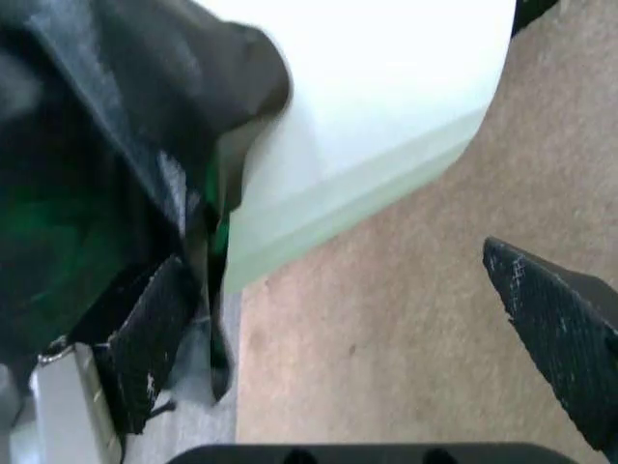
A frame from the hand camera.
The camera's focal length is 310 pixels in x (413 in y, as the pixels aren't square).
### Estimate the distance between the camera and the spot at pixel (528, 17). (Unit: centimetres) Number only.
48.5

